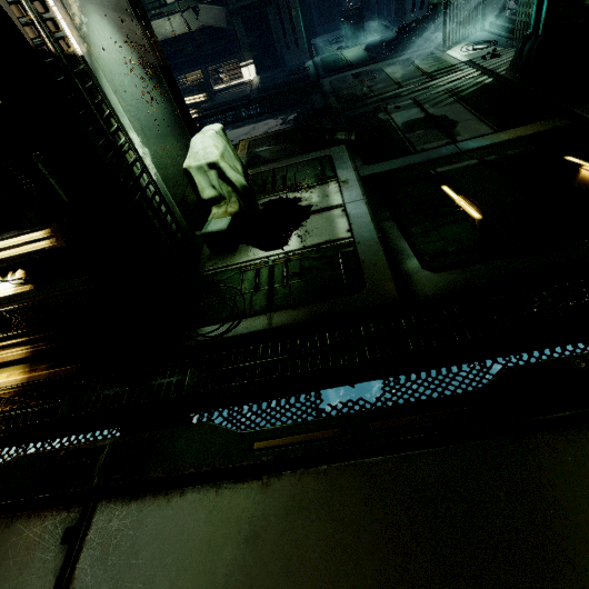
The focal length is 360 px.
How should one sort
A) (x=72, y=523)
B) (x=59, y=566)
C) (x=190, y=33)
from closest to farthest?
(x=59, y=566), (x=72, y=523), (x=190, y=33)

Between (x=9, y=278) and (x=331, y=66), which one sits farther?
(x=331, y=66)

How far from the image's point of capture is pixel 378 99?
8428 mm

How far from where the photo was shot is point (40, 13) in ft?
8.76

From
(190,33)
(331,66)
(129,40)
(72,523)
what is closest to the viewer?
(72,523)

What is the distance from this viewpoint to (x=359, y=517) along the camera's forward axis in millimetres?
1945

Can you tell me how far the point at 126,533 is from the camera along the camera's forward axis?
7.32 feet

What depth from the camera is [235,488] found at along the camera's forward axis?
224cm

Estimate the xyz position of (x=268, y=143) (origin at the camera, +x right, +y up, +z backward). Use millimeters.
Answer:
(-582, 3505, -8169)

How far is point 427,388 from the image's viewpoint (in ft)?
7.92

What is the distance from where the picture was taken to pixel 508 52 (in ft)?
27.7

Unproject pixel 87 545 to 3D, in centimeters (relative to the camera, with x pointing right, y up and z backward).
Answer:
(-125, -151, -225)

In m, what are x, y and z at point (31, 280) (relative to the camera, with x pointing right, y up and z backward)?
(-2.78, 0.16, -3.88)

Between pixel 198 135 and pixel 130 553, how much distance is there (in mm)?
4030

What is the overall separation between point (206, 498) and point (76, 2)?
4.16m

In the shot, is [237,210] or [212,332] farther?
[237,210]

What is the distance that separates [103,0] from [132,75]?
2.22 ft

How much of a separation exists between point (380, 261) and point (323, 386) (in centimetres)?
137

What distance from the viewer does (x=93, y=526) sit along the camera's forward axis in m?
2.32

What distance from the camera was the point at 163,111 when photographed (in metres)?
4.48

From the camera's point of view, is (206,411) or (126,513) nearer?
(126,513)

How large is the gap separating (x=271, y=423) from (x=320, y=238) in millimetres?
2053

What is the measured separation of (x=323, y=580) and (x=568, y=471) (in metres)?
1.37
